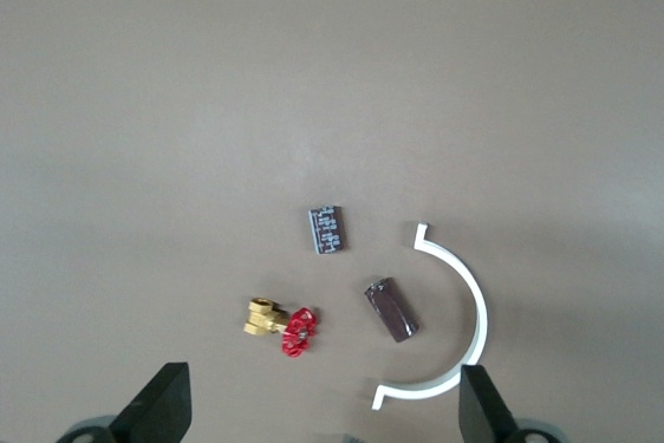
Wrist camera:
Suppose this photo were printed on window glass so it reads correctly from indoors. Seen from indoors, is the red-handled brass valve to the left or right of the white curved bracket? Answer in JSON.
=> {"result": "left"}
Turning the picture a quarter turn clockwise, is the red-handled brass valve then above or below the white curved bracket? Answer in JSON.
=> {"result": "above"}
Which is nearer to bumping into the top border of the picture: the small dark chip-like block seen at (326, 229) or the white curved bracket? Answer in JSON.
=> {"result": "the small dark chip-like block"}
